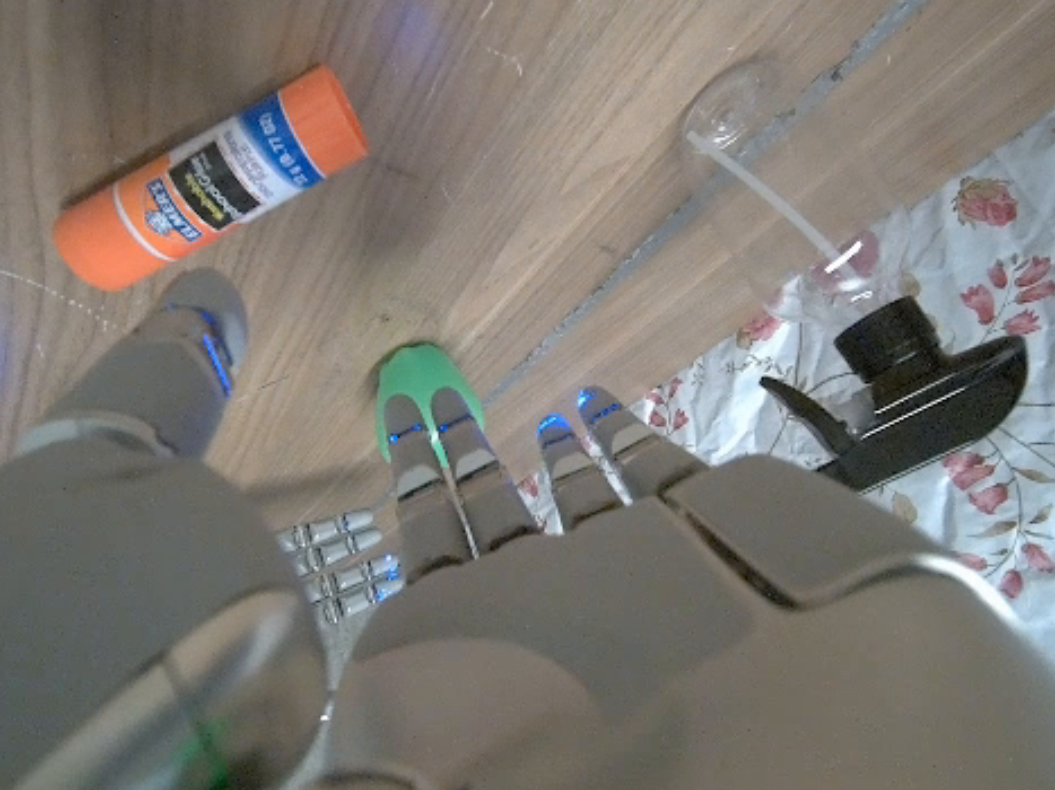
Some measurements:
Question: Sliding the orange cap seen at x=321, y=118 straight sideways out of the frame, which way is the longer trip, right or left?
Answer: right

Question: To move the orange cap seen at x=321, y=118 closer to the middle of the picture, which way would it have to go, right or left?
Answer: right

